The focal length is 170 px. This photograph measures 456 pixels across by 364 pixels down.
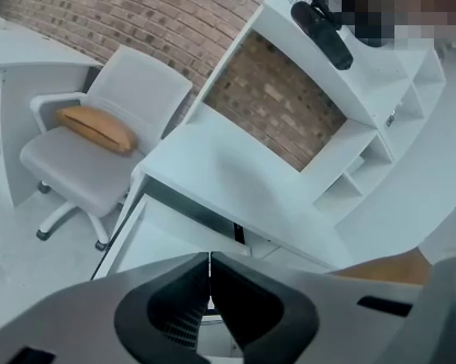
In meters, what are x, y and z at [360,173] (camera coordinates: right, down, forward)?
(0.793, -0.040, 0.873)

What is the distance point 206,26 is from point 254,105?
47.5cm

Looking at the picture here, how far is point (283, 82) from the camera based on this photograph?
78.0 centimetres

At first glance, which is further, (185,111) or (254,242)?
(185,111)

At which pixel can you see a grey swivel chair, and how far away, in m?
[67,165], 0.454 m

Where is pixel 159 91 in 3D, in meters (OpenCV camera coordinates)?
(-0.324, -0.442, 0.694)

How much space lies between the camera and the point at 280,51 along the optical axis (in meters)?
0.69

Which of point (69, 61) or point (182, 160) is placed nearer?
point (182, 160)

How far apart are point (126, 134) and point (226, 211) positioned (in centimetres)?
60.3

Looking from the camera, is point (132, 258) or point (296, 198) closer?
point (132, 258)

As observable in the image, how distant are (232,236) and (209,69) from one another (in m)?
0.78

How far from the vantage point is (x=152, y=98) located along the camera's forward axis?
697mm

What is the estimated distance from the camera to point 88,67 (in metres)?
0.54

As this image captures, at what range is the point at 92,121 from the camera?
1.816ft

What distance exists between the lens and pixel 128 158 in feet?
2.31

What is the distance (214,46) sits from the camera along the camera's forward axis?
668mm

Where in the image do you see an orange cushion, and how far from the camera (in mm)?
(95,128), 565 mm

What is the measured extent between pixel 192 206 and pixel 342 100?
0.82 m

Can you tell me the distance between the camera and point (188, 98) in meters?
0.79

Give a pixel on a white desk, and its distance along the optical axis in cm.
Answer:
(233, 182), 47.0 cm
